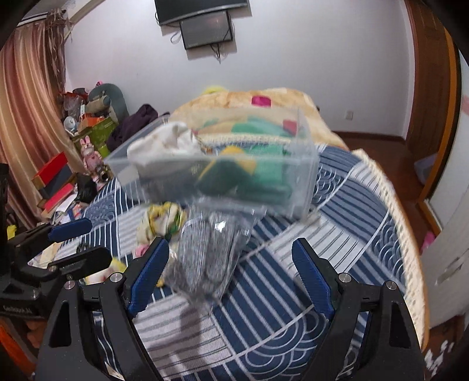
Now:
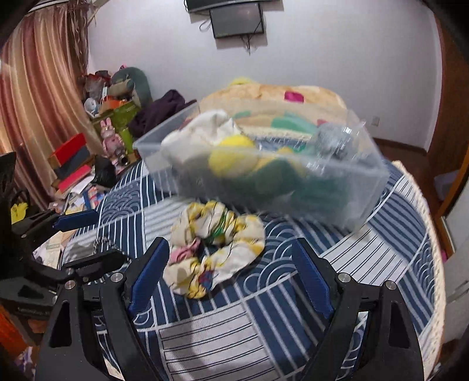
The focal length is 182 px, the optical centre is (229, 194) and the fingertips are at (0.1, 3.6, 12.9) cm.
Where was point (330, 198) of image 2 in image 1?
[276, 190]
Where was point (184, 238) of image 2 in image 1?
[146, 236]
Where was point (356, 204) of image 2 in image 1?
[300, 192]
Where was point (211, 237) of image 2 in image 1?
[169, 234]
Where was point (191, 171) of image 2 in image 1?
[156, 180]
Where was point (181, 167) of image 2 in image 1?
[146, 176]
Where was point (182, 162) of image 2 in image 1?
[147, 172]
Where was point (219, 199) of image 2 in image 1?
[180, 202]
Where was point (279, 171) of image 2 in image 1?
[228, 171]
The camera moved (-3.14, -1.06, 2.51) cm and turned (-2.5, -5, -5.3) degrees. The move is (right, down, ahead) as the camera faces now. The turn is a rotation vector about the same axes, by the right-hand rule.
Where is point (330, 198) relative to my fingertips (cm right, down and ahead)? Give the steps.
In image 1: (276, 190)
Lens distortion: too large to triangulate
Depth by eye ≈ 13.0 cm
Right of the camera ≈ 8.1 cm
Down from the camera ≈ 0.3 cm
Offset = (right, down, depth) − fingertips = (8.1, 0.3, 13.0) − (0.1, 3.6, 12.9) = (8.0, -3.3, 0.1) cm
If I closed now, would that point be between the fingertips? no
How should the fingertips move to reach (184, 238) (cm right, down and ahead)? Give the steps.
In image 1: (146, 236)
Lens distortion: too large to triangulate
Depth by eye ≈ 14.2 cm
Right of the camera = (x − centre x) × depth / focal length = (184 − 229) × 14.2 / 182 = -3.5 cm
Down from the camera = (y − centre y) × depth / focal length = (238 − 194) × 14.2 / 182 = 3.4 cm
Offset = (right, down, depth) − fingertips = (-3.5, 3.4, 14.2) − (0.1, 3.6, 12.9) = (-3.6, -0.2, 1.3) cm
If I closed now, would that point be between the fingertips? maybe
